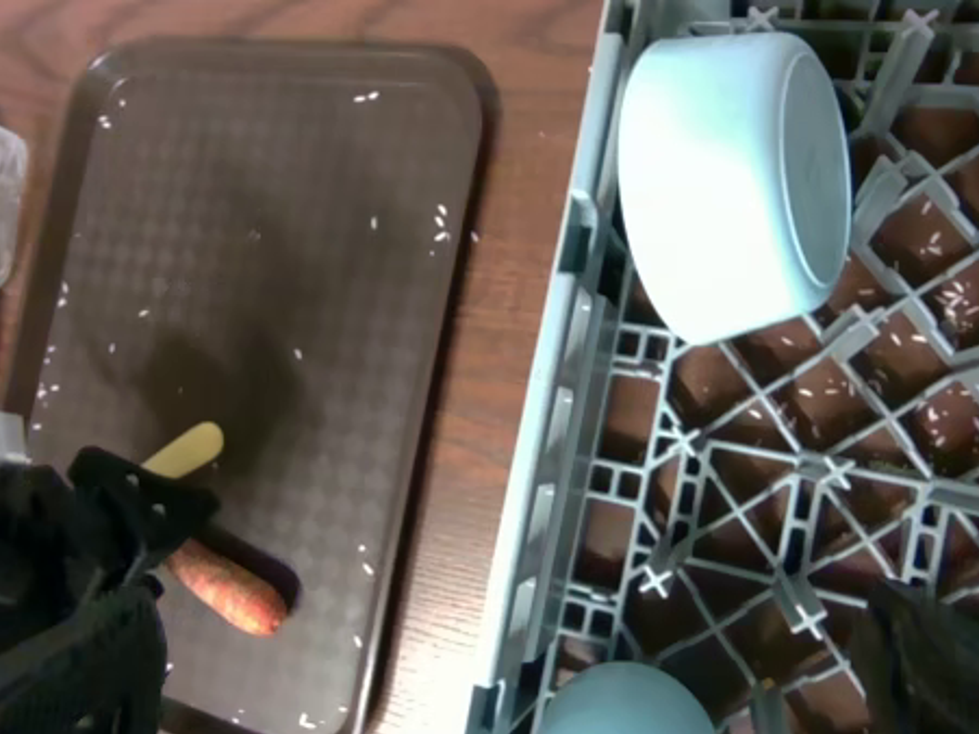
Query: Splitting the photo into two halves along a vertical line through the gripper, is the light blue cup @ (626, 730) missing from the right or left part?
[A] left
[B] right
Result: [A]
Query: Which side of the frame, right or left, is free of the tray @ (255, 216)?
[A] right
[B] left
Result: [A]
Query: If I push the tray @ (255, 216) from its right side, will it move away from the centre or toward the centre of the photo?
[A] toward the centre
[B] away from the centre
Result: [B]
Query: Viewing the camera frame correctly, on which side of the gripper is the light blue cup, right or left?
[A] left
[B] right
Result: [B]
